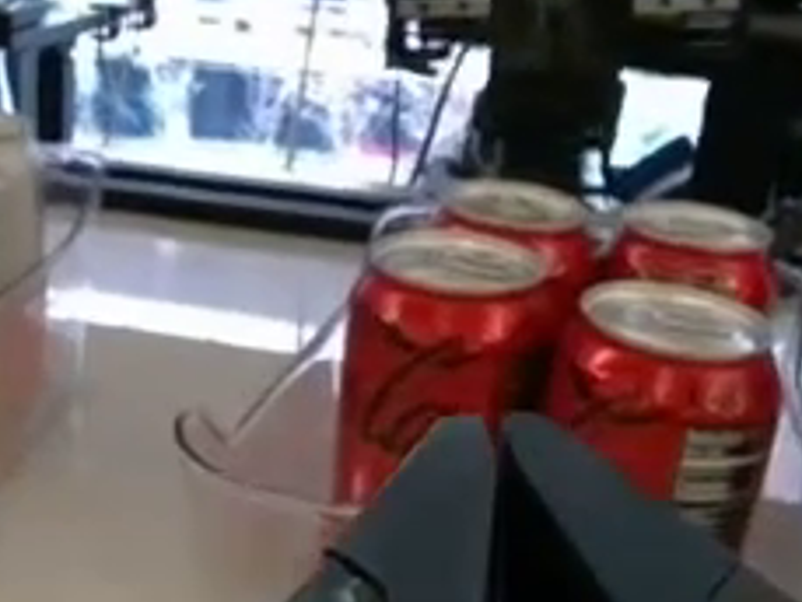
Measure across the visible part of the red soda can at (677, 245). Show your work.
True size ≈ 5.3 cm
Edges: (620, 233), (771, 265)
Apparent size = √((771 - 620)² + (265 - 233)²) = 154 px
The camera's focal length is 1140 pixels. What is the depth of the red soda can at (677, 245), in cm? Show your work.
Distance = focal length × true size / apparent size = 1140 × 5.3 / 154 = 39.2 cm
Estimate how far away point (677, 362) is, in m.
0.30
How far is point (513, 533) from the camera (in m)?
0.09
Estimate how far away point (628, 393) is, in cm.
29.8
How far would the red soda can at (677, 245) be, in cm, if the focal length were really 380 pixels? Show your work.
Distance = focal length × true size / apparent size = 380 × 5.3 / 154 = 13.1 cm
